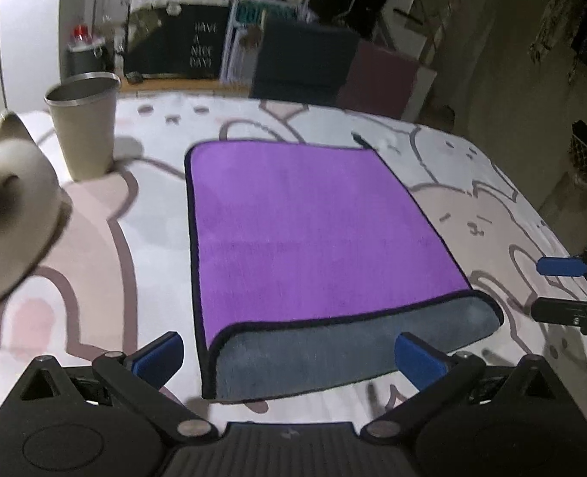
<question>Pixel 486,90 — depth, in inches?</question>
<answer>approx. 91.4 in</answer>
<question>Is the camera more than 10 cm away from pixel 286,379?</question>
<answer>yes</answer>
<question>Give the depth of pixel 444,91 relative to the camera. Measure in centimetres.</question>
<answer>approx. 268.2 cm</answer>
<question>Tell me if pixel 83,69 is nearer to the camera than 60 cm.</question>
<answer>no</answer>
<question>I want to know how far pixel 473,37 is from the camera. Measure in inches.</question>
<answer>approx. 87.0 in</answer>
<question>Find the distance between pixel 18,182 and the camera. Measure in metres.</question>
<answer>approx. 0.180 m</answer>
